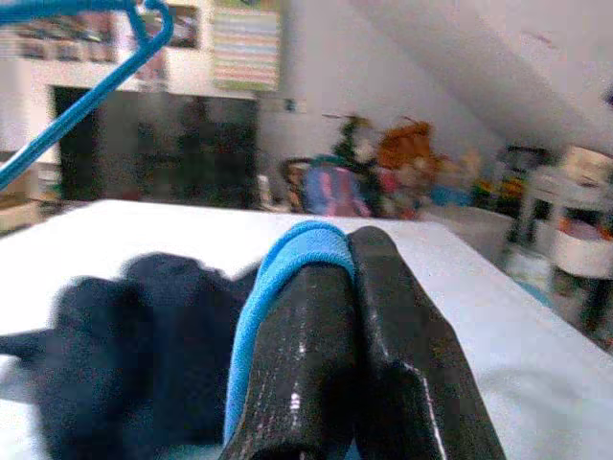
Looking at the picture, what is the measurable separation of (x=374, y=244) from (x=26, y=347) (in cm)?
27.6

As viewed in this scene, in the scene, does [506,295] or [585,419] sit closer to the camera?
[585,419]

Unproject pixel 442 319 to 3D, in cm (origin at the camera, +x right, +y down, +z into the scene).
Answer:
(2.4, 1.7, 6.9)

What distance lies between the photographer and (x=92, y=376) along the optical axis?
19.6 centimetres

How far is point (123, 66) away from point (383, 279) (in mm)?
255

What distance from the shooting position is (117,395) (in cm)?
19.1

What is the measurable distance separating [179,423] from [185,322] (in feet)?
0.171

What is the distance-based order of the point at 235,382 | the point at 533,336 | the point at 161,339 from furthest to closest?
the point at 533,336
the point at 161,339
the point at 235,382

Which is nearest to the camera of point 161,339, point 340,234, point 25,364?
point 340,234

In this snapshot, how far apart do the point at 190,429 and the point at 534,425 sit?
9.41 inches

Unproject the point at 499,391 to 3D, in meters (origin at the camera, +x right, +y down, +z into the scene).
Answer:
(0.156, 0.135, 0.312)

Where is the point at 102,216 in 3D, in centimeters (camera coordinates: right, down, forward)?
(-42.6, -1.8, 81.0)

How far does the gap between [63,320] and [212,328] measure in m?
0.098

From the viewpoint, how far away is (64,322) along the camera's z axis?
0.236 metres

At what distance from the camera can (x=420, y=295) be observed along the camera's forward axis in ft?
0.233

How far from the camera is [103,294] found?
0.222m

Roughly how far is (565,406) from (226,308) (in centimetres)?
27.2

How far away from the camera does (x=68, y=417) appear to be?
18.9 centimetres

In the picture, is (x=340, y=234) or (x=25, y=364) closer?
(x=340, y=234)

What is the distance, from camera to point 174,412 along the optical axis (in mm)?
201

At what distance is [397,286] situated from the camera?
0.229 ft

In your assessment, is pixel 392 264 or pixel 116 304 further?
pixel 116 304

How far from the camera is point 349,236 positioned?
99 mm
